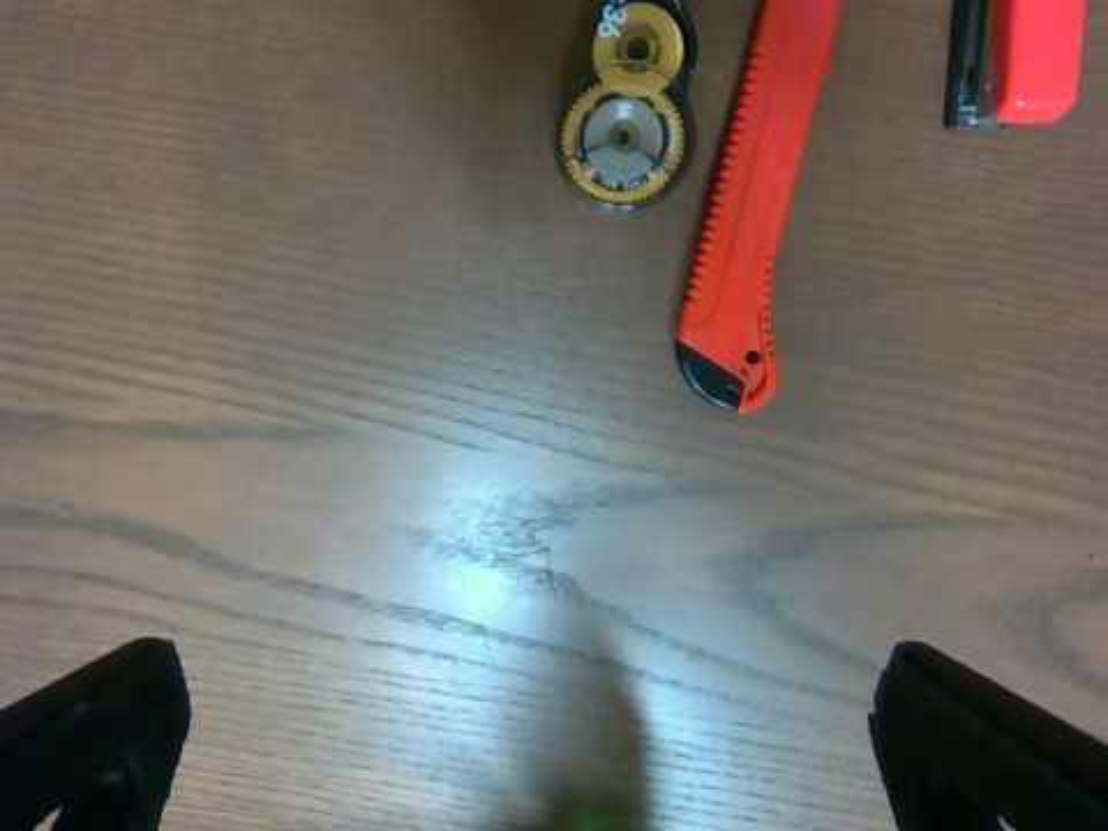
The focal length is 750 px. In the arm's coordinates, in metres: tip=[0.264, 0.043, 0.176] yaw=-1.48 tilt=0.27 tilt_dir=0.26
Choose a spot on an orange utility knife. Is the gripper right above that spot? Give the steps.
Orange utility knife: pixel (725, 326)
Spot straight below the gripper: (542, 412)
Error right in the image ≈ 0.062 m
Error up in the image ≈ 0.033 m
Image right, in the arm's axes = (cos(yaw), sin(yaw)) = (cos(-1.48), sin(-1.48)) = (0.091, -0.996)
Image up, in the arm's axes = (-sin(yaw), cos(yaw)) = (0.996, 0.091)
Move = error right · image right + error up · image up = 0.062 · (0.091, -0.996) + 0.033 · (0.996, 0.091) = (0.039, -0.059) m
Target = tip + move = (0.264, 0.043) + (0.039, -0.059) = (0.303, -0.016) m
Length of the move = √(0.039² + (-0.059)²) = 0.071 m
Lined up (within 0.02 m)? 0.071 ≥ 0.02, so no
